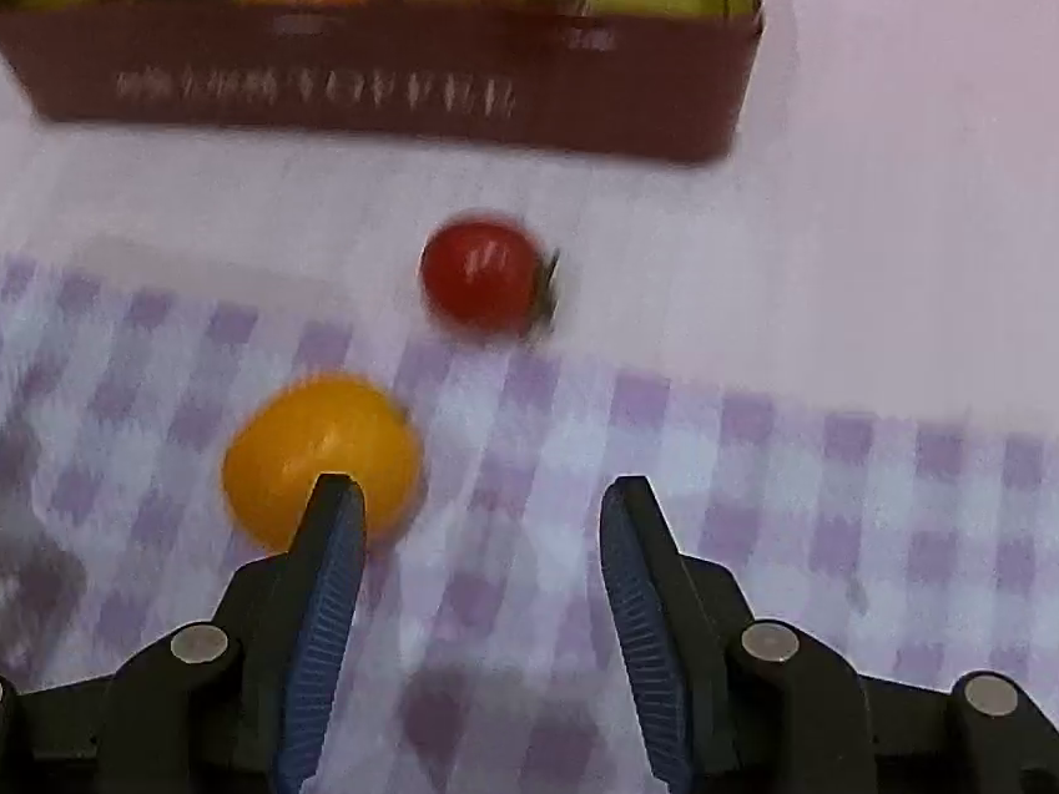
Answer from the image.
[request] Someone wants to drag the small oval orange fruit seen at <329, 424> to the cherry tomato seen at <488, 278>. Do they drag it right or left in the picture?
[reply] right
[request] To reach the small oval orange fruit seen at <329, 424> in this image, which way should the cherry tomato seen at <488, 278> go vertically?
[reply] down
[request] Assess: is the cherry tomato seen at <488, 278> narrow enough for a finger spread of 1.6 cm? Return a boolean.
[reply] false
